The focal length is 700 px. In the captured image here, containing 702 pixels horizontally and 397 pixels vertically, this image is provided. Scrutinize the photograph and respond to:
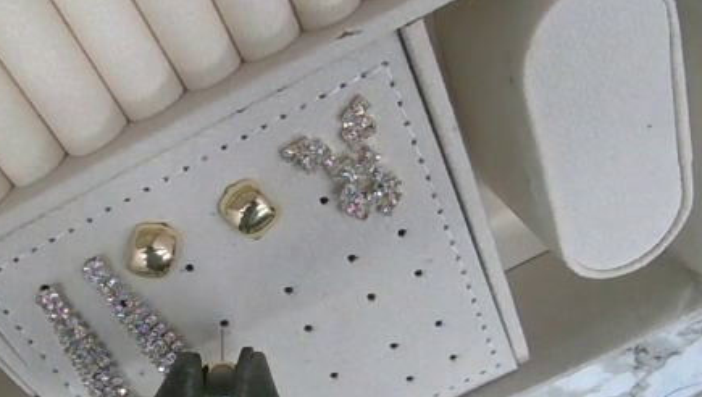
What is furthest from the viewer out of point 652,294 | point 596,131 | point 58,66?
point 652,294

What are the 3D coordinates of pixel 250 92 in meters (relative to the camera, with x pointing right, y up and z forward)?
(-0.019, 0.020, 0.132)

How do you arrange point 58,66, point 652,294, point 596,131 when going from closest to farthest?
point 58,66 → point 596,131 → point 652,294

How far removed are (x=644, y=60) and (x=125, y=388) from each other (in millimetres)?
128

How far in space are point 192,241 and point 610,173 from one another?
0.089 m

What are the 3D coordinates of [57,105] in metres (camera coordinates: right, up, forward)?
(-0.056, 0.018, 0.130)

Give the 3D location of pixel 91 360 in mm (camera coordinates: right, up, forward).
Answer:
(-58, -36, 147)

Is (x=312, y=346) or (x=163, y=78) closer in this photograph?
(x=163, y=78)

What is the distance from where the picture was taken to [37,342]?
0.142 m

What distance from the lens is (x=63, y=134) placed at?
0.133 meters

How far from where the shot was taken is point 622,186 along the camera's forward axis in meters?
0.158

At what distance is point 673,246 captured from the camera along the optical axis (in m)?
0.187

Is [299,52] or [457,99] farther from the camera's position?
[457,99]

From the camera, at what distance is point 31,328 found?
140 mm

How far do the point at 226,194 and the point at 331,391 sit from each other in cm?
6.0

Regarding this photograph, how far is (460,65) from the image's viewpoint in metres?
0.152

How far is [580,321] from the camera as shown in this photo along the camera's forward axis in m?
0.189

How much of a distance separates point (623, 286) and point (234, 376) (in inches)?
4.54

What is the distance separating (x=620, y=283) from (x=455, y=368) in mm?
50

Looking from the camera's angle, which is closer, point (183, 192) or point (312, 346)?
point (183, 192)

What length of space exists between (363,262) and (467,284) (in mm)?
27

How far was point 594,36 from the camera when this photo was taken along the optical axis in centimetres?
13.9

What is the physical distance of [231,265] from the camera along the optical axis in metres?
0.149
